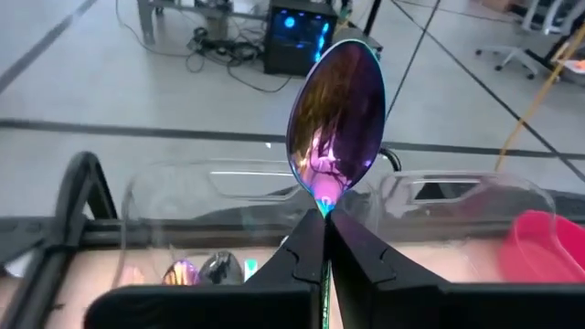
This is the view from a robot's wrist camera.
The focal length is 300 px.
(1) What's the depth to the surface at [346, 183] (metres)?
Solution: 0.112 m
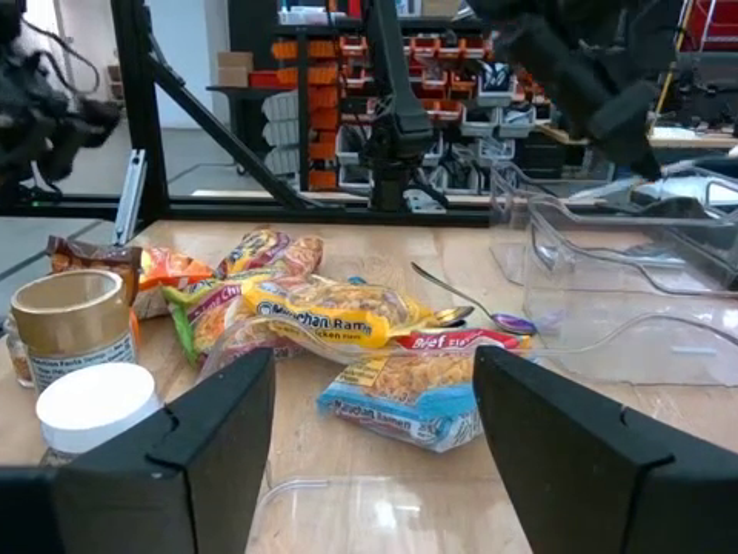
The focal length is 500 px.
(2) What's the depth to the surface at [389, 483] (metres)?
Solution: 0.309 m
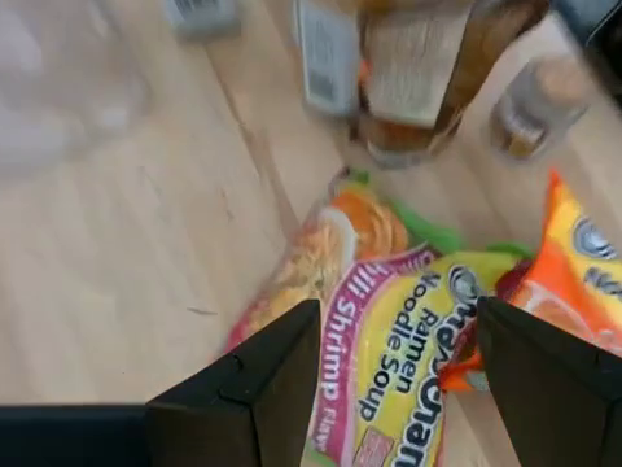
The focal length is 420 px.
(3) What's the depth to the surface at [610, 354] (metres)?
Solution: 0.067 m
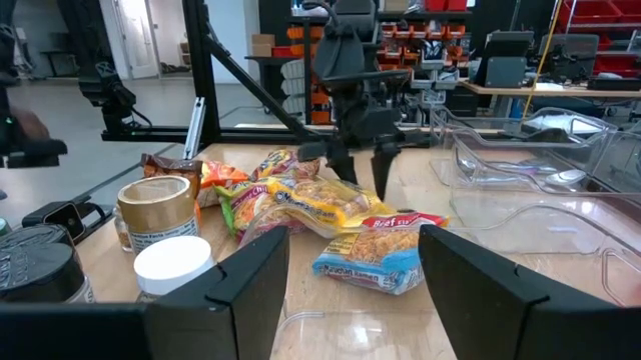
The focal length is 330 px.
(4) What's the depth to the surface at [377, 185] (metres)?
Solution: 0.488 m
